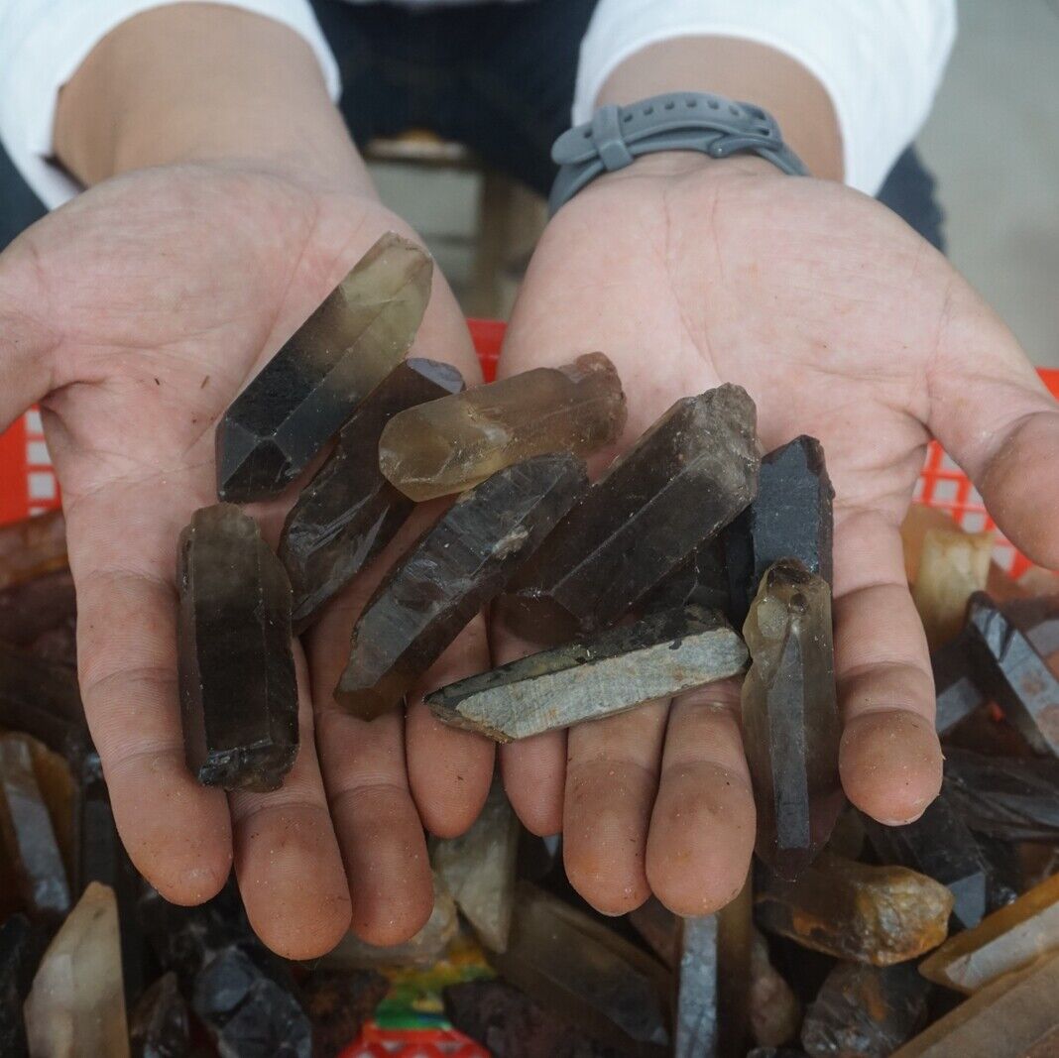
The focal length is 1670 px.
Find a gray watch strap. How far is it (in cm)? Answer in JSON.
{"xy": [665, 135], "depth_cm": 39.3}
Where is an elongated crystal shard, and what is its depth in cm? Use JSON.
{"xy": [790, 718], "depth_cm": 28.0}
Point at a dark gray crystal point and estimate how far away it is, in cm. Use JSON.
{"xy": [595, 675], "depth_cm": 28.9}
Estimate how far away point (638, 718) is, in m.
0.293
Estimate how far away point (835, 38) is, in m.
0.439
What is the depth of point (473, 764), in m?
0.289
